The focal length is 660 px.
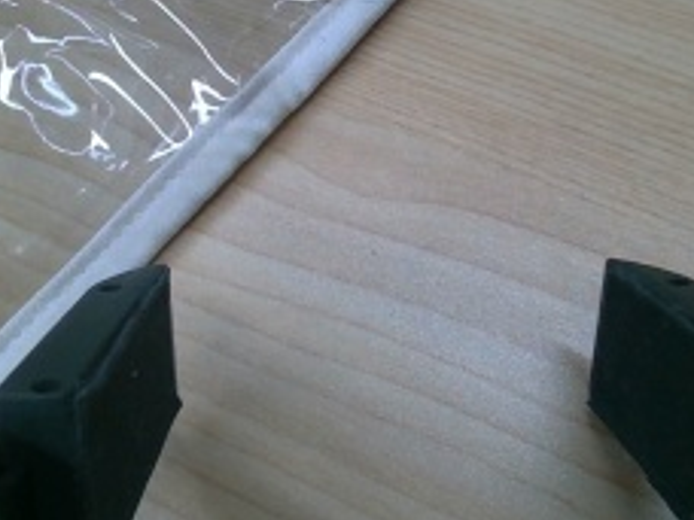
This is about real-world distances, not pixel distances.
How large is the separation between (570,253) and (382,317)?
0.138ft

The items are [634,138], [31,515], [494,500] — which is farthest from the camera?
[634,138]

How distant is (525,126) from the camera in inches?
6.12

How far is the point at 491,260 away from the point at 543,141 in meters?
0.033

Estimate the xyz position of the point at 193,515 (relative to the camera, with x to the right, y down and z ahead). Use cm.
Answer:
(-2.8, 4.7, 12.1)

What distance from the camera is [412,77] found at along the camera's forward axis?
0.166m

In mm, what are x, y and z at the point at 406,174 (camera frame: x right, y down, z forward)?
(14, -20, 153)

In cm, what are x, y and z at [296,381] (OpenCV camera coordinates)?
(-1.0, 2.4, 13.1)

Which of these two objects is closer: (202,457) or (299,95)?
(202,457)

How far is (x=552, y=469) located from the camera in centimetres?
12.1

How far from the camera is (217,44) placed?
0.173 meters

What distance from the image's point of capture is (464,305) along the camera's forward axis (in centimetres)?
13.7

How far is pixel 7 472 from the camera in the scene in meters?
0.065

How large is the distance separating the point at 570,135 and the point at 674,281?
0.071m

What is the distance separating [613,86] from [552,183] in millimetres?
31

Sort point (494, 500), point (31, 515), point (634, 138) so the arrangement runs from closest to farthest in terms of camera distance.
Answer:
point (31, 515), point (494, 500), point (634, 138)

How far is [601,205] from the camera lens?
0.472ft

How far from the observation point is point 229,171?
0.155 m

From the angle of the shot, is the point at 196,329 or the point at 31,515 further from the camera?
the point at 196,329

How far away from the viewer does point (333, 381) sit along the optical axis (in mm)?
131

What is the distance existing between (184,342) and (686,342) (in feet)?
0.313

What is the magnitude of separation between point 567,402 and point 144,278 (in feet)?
0.268

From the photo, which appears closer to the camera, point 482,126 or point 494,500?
point 494,500
